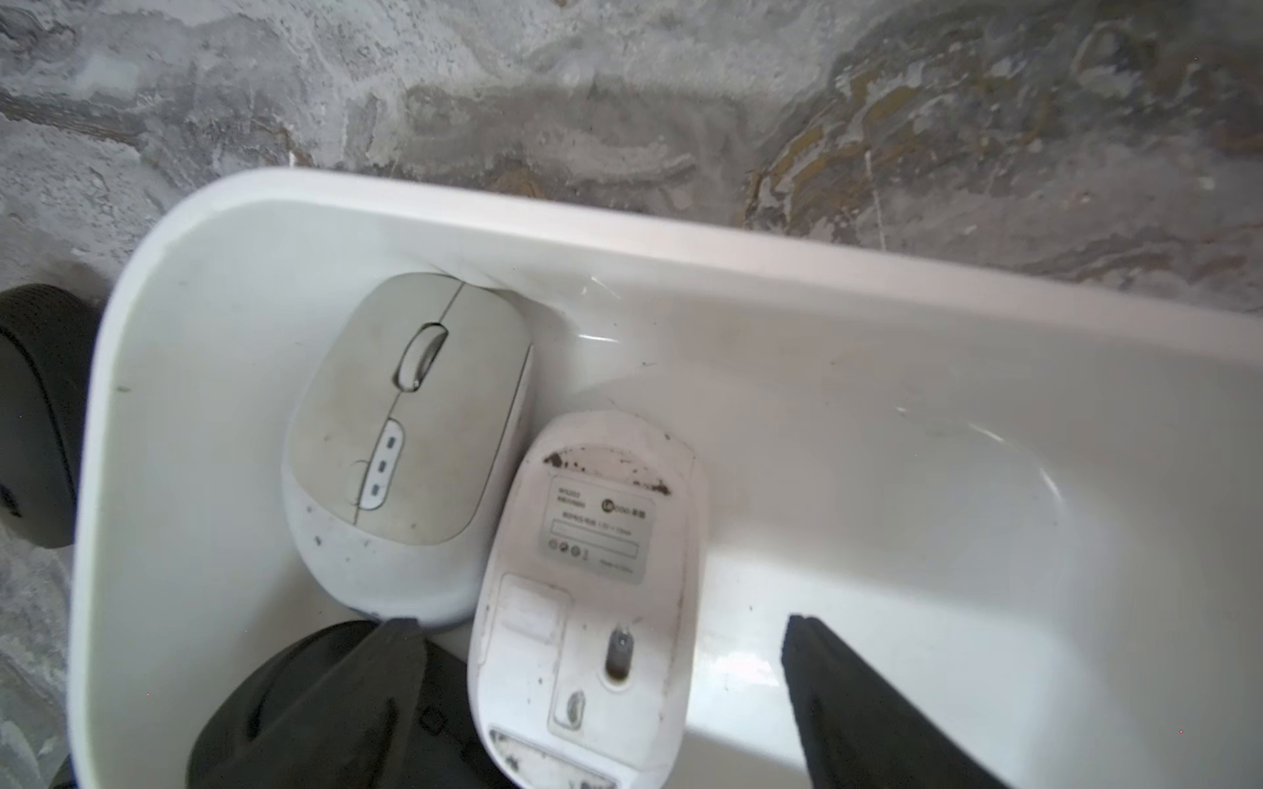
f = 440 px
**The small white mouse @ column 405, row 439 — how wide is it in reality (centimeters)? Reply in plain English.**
The real-world width of the small white mouse @ column 405, row 439 is close to 6.1 cm.

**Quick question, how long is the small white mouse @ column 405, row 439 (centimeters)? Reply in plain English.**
Judging from the image, the small white mouse @ column 405, row 439 is about 9.2 cm long.

